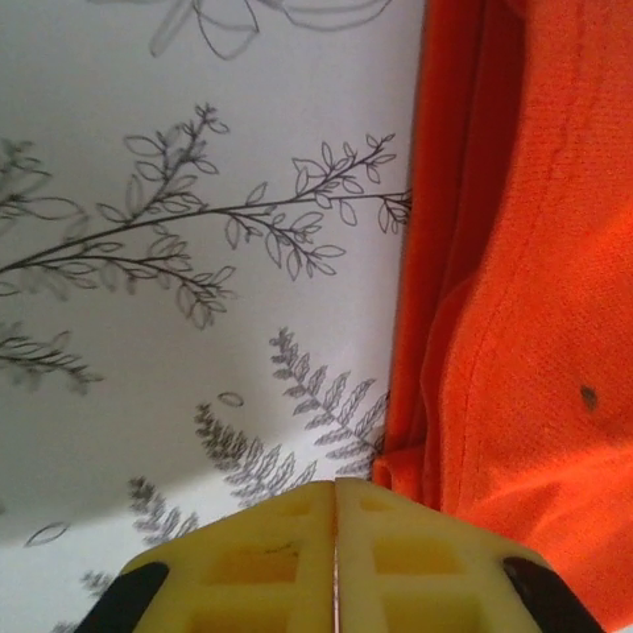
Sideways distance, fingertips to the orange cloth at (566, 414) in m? right: 0.055 metres
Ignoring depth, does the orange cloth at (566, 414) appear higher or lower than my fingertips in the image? higher
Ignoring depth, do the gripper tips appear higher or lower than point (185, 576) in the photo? higher
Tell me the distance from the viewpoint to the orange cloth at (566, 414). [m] 0.122 metres
